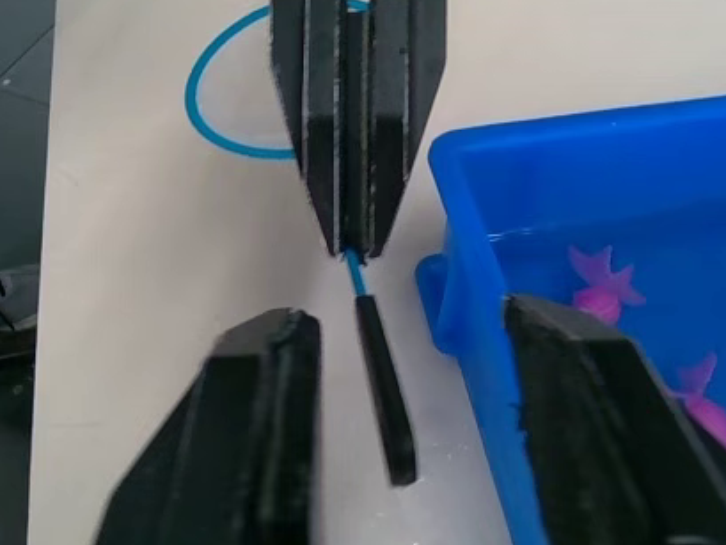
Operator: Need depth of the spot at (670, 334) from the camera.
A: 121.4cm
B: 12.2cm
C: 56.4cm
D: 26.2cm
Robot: D
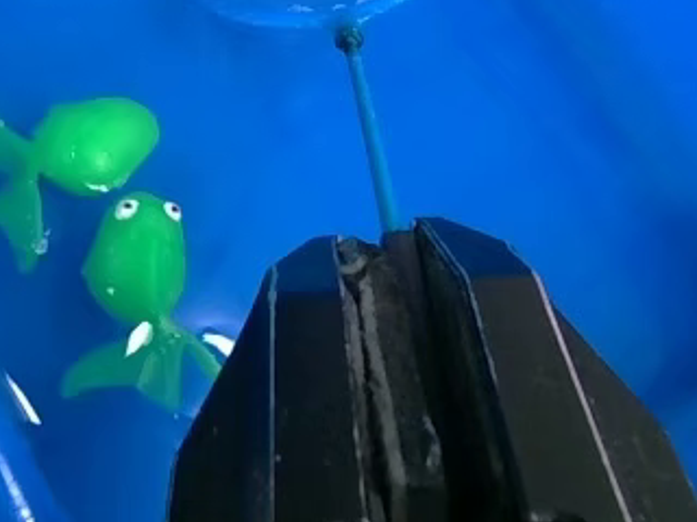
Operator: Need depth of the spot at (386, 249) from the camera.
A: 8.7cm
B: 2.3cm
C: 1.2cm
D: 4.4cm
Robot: A
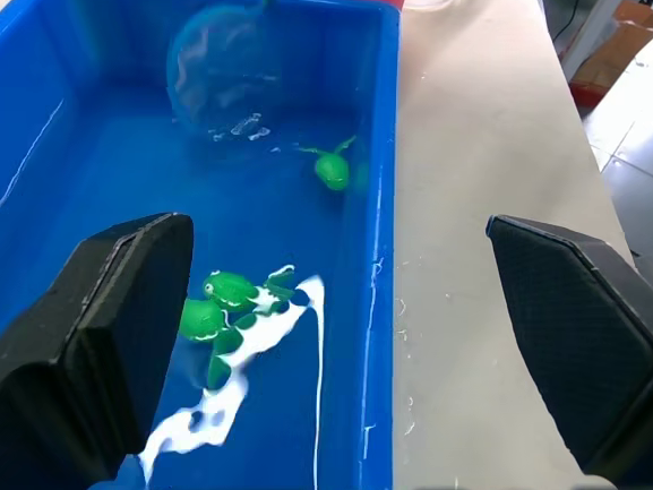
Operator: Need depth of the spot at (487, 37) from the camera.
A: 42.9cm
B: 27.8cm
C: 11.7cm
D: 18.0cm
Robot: A
